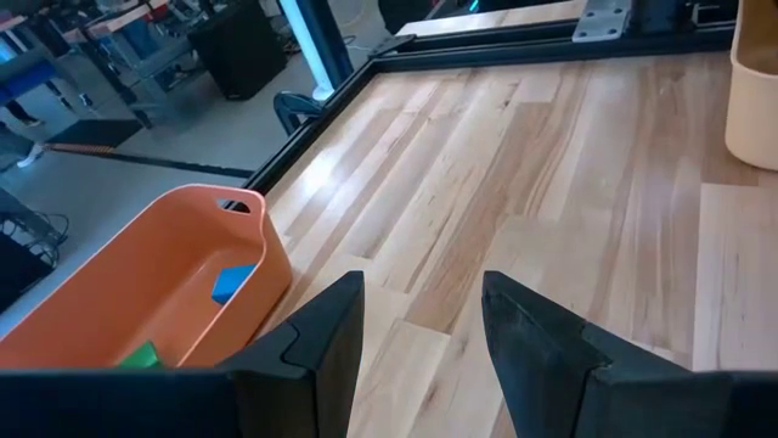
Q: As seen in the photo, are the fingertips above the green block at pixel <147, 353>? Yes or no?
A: yes
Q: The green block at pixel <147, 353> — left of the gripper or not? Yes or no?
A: yes
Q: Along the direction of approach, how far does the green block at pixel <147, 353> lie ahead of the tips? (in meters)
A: about 0.156 meters
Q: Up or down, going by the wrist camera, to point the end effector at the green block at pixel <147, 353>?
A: down
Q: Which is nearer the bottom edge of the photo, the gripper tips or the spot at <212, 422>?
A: the spot at <212, 422>
